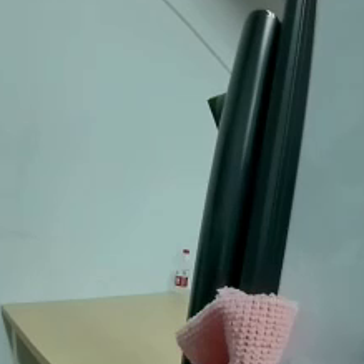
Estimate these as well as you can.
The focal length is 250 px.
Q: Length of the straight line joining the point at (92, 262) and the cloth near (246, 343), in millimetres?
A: About 954 mm.
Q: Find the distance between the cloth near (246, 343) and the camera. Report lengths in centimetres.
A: About 7.8 cm.
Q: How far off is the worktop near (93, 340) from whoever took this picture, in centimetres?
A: About 54.8 cm.
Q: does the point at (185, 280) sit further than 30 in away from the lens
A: Yes.
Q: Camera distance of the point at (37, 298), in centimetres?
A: About 76.3 cm.
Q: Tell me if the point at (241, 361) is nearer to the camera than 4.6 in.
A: Yes.
